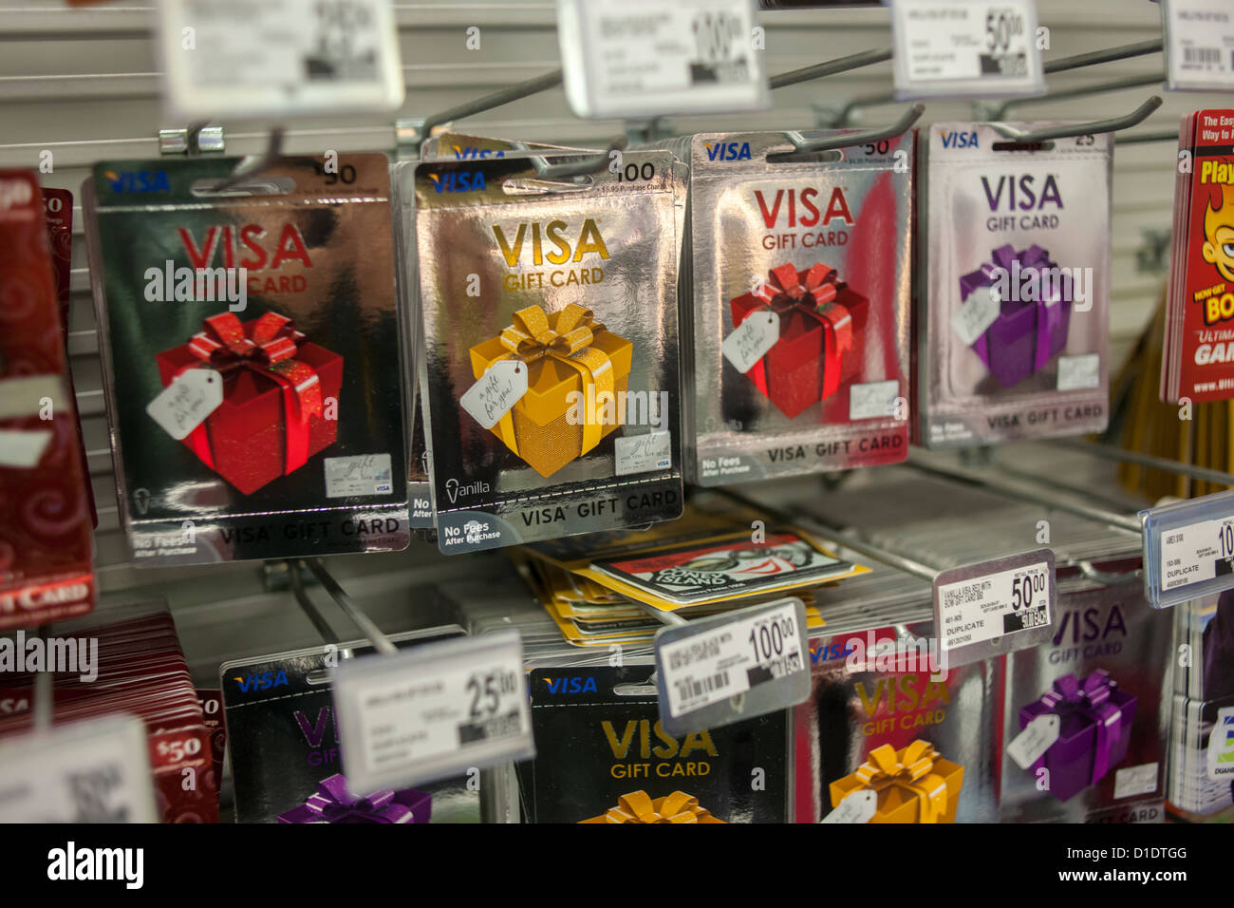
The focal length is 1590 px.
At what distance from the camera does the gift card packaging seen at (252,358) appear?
About 52.5cm.
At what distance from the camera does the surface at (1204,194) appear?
About 59.1cm.
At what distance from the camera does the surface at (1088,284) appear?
About 64.5cm.
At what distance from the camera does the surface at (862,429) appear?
About 61.3cm.
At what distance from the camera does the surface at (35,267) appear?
About 46.6cm.
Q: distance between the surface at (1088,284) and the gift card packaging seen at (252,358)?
Roughly 33.7cm.
